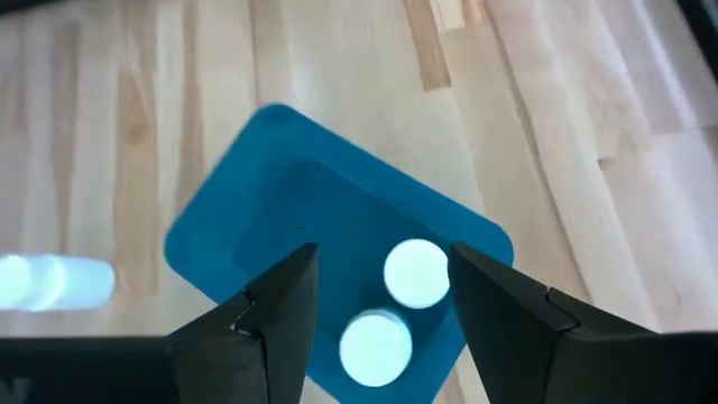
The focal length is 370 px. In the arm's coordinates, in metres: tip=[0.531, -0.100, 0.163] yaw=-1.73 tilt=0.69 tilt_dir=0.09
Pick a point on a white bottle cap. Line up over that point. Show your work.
White bottle cap: pixel (375, 343)
Going straight down, the gripper lands at: (410, 285)
Error right in the picture ≈ -0.020 m
Error up in the picture ≈ -0.031 m
Picture right, in the arm's axes = (cos(yaw), sin(yaw)) = (cos(-1.73), sin(-1.73)) = (-0.159, -0.987)
Picture up, in the arm's axes = (-sin(yaw), cos(yaw)) = (0.987, -0.159)
Move = error right * picture right + error up * picture up = -0.020 * (-0.159, -0.987) + (-0.031) * (0.987, -0.159) = (-0.027, 0.025) m
Target = tip + move = (0.531, -0.100) + (-0.027, 0.025) = (0.504, -0.075) m
Length of the move = sqrt((-0.027)^2 + 0.025^2) = 0.037 m
Lined up already (within 0.02 m)? 0.037 >= 0.02, so no
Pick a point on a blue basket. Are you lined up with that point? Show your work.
Blue basket: pixel (297, 190)
Going straight down, the gripper lands at: (410, 285)
Error right in the picture ≈ -0.092 m
Error up in the picture ≈ 0.080 m
Picture right, in the arm's axes = (cos(yaw), sin(yaw)) = (cos(-1.73), sin(-1.73)) = (-0.159, -0.987)
Picture up, in the arm's axes = (-sin(yaw), cos(yaw)) = (0.987, -0.159)
Move = error right * picture right + error up * picture up = -0.092 * (-0.159, -0.987) + 0.080 * (0.987, -0.159) = (0.094, 0.078) m
Target = tip + move = (0.531, -0.100) + (0.094, 0.078) = (0.625, -0.022) m
Length of the move = sqrt(0.094^2 + 0.078^2) = 0.122 m
Lined up (within 0.02 m)? 0.122 >= 0.02, so no
